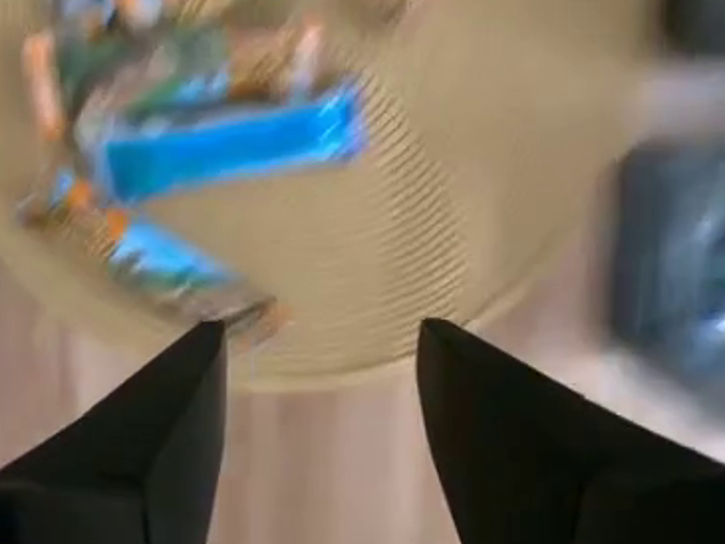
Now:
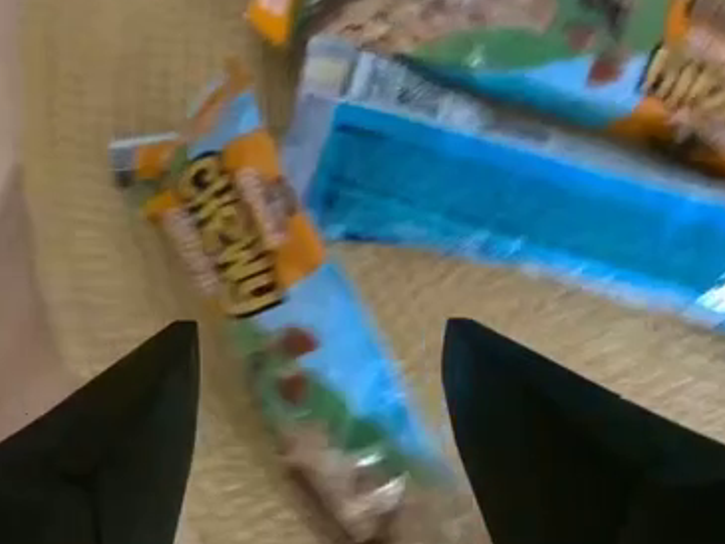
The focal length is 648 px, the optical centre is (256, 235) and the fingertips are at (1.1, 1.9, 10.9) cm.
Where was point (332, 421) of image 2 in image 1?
[163, 281]
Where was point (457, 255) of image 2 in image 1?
[191, 188]
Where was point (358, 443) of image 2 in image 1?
[178, 284]
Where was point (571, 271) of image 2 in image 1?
[241, 172]
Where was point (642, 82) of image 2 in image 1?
[229, 72]
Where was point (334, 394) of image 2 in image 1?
[158, 271]
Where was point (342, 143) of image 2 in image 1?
[116, 160]
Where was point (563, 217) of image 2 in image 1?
[222, 151]
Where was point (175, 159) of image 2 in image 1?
[44, 208]
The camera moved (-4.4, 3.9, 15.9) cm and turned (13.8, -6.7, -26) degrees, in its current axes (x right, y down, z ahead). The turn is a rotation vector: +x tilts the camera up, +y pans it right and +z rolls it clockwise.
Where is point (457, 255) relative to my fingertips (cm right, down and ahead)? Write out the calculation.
Same point in image 1: (191, 188)
Lens distortion: small
Corrected for the turn = (191, 188) rotated by (-13.8, 6.7, 26) degrees = (257, 333)
Parallax in x = 257 - 457 = -200 px
Pixels from centre = 257 - 256 = 1 px
Depth = (focal length * move right - pixels from centre * move ahead) / parallax = (648 * (-4.4) - 1 * 15.9) / (-200) = (-2851.2 - 15.9) / (-200) = -2867.1 / (-200) = 14.3 cm
Right of the camera = (x - centre x) * depth / focal length = (457 - 256) * 14.3 / 648 = 4.4 cm
Down from the camera = (y - centre y) * depth / focal length = (255 - 235) * 14.3 / 648 = 0.4 cm
Offset = (right, down, depth) - fingertips = (4.4, 0.4, 14.3) - (1.1, 1.9, 10.9) = (3.3, -1.5, 3.4) cm
If I closed now, would that point be between the fingertips? no
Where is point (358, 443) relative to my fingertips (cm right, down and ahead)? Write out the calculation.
Same point in image 1: (178, 284)
Lens distortion: small
Corrected for the turn = (178, 284) rotated by (-13.8, 6.7, 26) degrees = (200, 416)
Parallax in x = 200 - 358 = -158 px
Pixels from centre = 200 - 256 = -56 px
Depth = (focal length * move right - pixels from centre * move ahead) / parallax = (648 * (-4.4) - (-56) * 15.9) / (-158) = (-2851.2 - (-890.4)) / (-158) = -1960.8 / (-158) = 12.4 cm
Right of the camera = (x - centre x) * depth / focal length = (358 - 256) * 12.4 / 648 = 2.0 cm
Down from the camera = (y - centre y) * depth / focal length = (443 - 235) * 12.4 / 648 = 4.0 cm
Offset = (right, down, depth) - fingertips = (2.0, 4.0, 12.4) - (1.1, 1.9, 10.9) = (0.9, 2.1, 1.5) cm
If I closed now, would that point be between the fingertips? no
